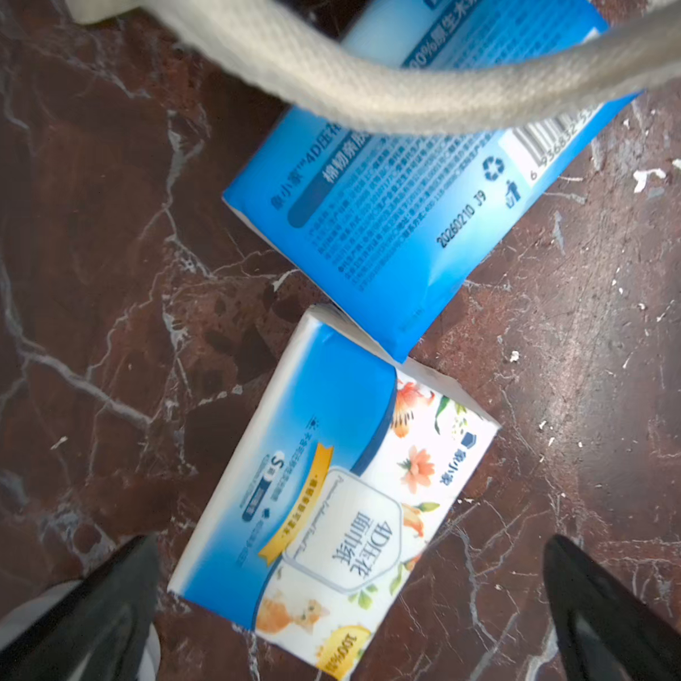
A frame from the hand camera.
Q: which way does the blue barcode pack located at x=403, y=206 move in the image to get to the cartoon-print pack located at x=332, y=518, up or down?
A: Down
Q: Is the cartoon-print pack located at x=332, y=518 more than 60 mm wide from edge to edge? True or false?
A: True
